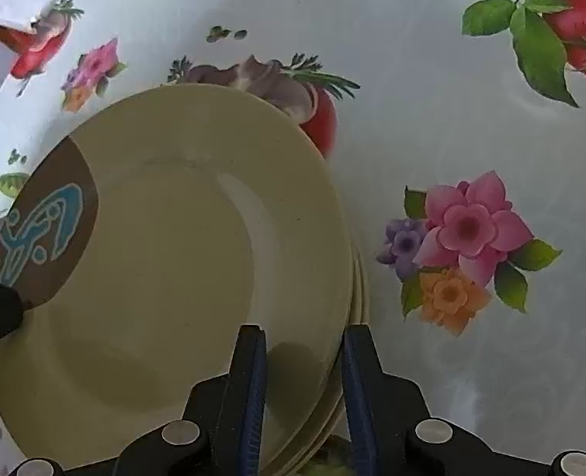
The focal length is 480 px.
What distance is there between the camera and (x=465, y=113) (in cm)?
16.9

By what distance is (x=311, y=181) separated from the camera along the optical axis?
139mm

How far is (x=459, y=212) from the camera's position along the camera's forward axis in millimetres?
160

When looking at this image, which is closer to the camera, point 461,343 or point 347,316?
point 347,316

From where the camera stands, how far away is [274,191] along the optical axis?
0.146 meters

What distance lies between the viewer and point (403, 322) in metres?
0.155

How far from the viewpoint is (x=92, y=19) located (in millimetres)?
298

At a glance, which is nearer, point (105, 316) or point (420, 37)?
point (105, 316)

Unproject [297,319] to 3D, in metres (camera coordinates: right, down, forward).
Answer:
(0.001, 0.022, 0.130)

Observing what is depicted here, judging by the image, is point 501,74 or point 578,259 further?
point 501,74

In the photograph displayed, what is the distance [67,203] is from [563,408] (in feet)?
0.634

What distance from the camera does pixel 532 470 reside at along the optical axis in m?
0.068

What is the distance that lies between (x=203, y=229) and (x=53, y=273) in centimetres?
6.8

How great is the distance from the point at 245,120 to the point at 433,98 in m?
0.076

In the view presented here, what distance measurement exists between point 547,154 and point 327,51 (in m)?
0.107

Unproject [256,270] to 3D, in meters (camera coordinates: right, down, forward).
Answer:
(-0.011, 0.010, 0.144)

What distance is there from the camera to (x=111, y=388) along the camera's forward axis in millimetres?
153
